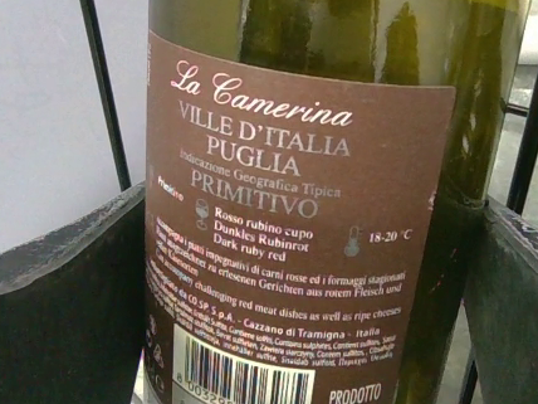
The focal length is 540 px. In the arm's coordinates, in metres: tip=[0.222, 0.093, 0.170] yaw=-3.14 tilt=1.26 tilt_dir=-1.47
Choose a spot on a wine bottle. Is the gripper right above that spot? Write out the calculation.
Wine bottle: pixel (309, 14)
Spot straight below the gripper: (314, 194)
Offset right in the image ≈ 0.024 m
Offset up in the image ≈ 0.010 m
Image right, in the arm's axes = (cos(yaw), sin(yaw)) = (cos(-3.14), sin(-3.14)) = (-1.000, -0.002)
Image up, in the arm's axes = (-sin(yaw), cos(yaw)) = (0.002, -1.000)
Move = offset right × image right + offset up × image up = 0.024 × (-1.000, -0.002) + 0.010 × (0.002, -1.000) = (-0.024, -0.010) m
Goal = tip + move = (0.222, 0.093) + (-0.024, -0.010) = (0.198, 0.083) m
Distance to move = √((-0.024)² + (-0.010)²) = 0.026 m
Lined up (within 0.02 m)? 0.026 ≥ 0.02, so no
